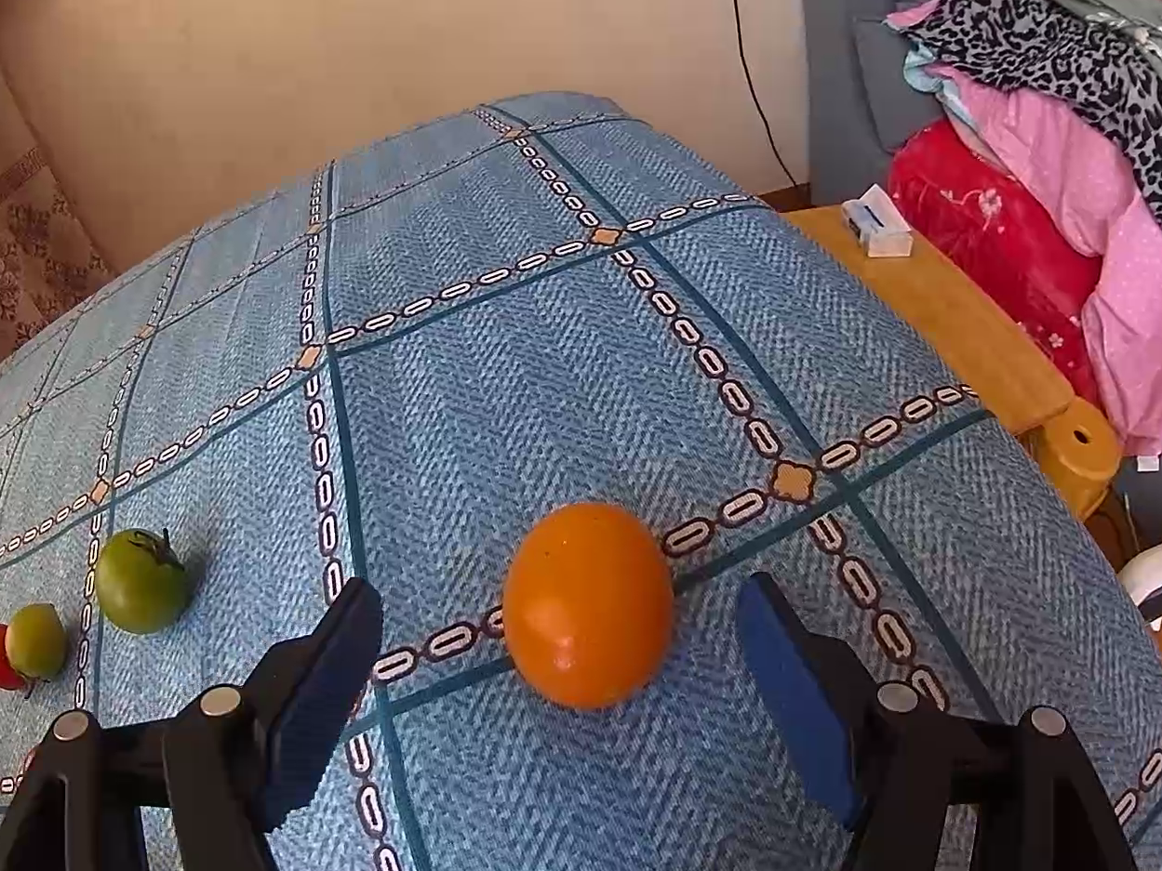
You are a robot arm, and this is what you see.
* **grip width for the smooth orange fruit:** 0.03 metres
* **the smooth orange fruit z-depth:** 0.10 metres
